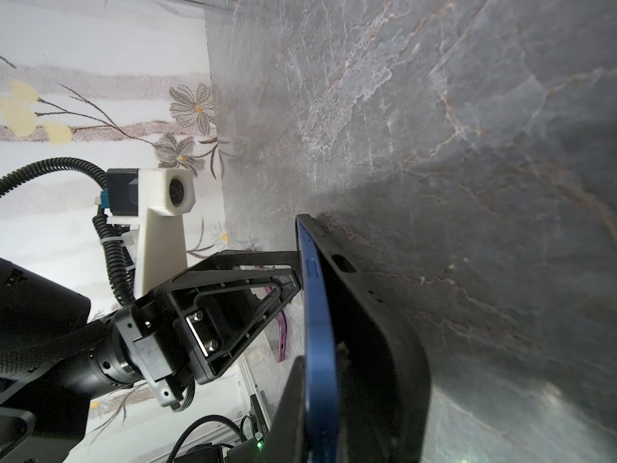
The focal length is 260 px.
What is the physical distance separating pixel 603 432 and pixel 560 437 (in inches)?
0.46

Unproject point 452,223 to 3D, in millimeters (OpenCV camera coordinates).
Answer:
(53, -3, 93)

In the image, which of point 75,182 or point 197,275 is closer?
point 197,275

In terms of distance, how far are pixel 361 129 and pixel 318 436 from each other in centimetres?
12.0

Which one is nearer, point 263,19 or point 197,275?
point 197,275

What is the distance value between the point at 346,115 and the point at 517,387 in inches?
5.13

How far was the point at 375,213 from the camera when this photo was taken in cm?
13.1

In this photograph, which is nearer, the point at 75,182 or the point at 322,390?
the point at 322,390

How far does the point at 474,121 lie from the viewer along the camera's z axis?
0.080m

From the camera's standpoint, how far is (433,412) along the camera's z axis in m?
0.115

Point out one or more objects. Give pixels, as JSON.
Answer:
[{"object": "black case", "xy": [375, 340]}]

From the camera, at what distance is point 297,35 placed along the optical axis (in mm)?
180

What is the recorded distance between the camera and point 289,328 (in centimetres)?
28.9

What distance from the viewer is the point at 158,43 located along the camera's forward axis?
0.538 meters

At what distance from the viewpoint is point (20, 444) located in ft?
0.613

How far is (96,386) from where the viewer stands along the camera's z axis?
21.1 cm

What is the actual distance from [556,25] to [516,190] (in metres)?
0.039

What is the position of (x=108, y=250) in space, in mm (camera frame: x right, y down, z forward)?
(-139, 12, 192)
